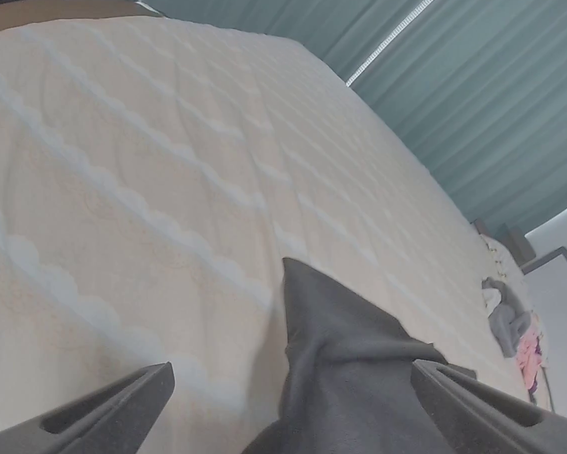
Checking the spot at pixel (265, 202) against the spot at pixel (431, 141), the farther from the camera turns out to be the spot at pixel (431, 141).
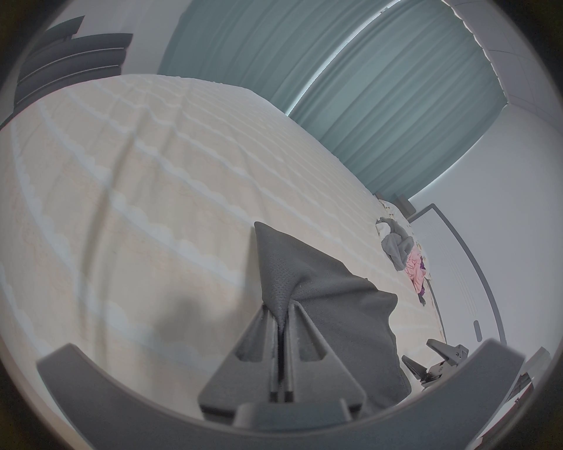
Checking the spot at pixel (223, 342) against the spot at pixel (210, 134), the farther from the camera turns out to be the spot at pixel (210, 134).
